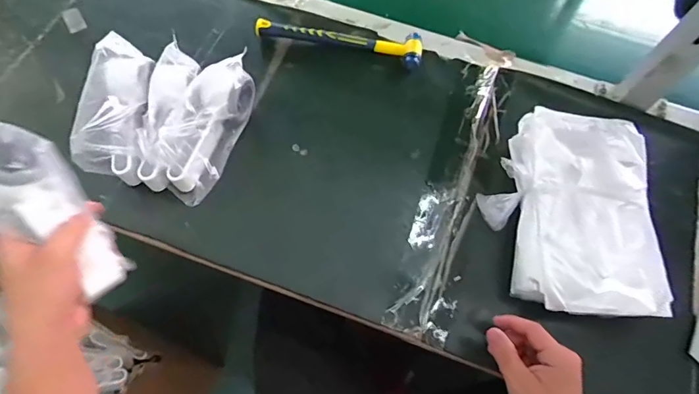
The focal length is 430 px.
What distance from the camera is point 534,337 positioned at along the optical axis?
1.411 feet

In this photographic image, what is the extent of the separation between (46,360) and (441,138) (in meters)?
0.496

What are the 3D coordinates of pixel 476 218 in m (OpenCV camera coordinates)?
(0.161, 0.027, 0.539)

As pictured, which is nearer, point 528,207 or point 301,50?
point 528,207

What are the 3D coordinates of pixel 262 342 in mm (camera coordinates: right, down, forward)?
(-135, 227, 668)

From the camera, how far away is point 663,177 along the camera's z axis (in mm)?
555

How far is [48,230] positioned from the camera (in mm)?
380

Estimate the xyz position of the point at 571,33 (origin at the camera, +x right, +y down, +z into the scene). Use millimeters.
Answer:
(442, -324, 850)

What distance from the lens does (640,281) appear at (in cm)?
45.4

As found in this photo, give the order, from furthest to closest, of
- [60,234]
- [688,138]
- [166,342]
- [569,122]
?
1. [166,342]
2. [688,138]
3. [569,122]
4. [60,234]

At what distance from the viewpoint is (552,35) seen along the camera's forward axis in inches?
35.52

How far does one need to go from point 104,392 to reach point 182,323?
1.588 ft

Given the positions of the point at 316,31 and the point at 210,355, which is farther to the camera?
the point at 210,355

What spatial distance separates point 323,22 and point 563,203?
429 millimetres

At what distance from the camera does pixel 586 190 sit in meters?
0.496

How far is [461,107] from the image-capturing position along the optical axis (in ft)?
1.997

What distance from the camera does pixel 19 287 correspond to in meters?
0.341

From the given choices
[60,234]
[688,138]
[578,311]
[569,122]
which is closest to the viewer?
[60,234]

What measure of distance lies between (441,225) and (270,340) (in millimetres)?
332

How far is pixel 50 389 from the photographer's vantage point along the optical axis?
0.345 metres

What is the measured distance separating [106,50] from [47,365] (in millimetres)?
374

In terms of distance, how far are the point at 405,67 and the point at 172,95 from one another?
1.043 ft

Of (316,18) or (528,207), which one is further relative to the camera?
(316,18)
